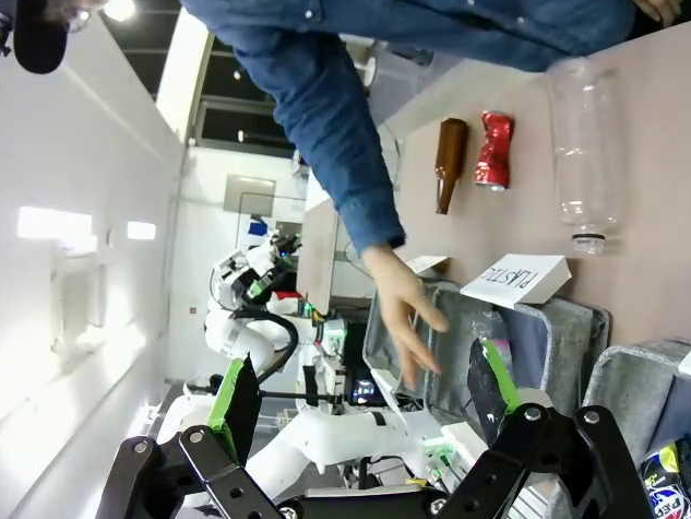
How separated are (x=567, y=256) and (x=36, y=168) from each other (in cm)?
253.9

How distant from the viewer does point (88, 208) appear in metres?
2.639

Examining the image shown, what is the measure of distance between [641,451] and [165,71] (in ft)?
20.972

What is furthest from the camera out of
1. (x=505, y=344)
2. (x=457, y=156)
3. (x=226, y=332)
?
(x=226, y=332)

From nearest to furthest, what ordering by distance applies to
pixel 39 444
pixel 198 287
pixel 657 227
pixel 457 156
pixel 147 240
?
pixel 657 227
pixel 457 156
pixel 39 444
pixel 147 240
pixel 198 287

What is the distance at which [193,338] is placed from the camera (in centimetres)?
567.2

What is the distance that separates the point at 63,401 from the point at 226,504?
3044mm

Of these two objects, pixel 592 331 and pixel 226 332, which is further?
pixel 226 332

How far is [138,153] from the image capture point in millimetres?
3621

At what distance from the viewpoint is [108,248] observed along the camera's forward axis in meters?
3.133

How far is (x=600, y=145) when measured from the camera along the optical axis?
414mm

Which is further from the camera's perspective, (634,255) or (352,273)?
(352,273)

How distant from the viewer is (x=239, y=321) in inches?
37.49

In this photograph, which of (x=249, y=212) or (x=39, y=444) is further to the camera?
(x=249, y=212)

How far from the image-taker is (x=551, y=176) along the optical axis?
1.670 feet

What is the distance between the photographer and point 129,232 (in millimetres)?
3666

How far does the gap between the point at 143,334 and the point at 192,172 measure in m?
2.587

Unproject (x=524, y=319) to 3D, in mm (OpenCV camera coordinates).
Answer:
(262, 87, 537)

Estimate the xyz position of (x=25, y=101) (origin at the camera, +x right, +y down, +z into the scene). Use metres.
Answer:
(-1.720, -0.860, 1.508)

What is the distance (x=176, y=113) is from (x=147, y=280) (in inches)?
96.91

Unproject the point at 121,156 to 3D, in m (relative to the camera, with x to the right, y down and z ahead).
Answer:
(-2.072, -0.958, 3.200)

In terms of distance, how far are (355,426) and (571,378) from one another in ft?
2.018

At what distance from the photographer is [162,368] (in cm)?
539.6
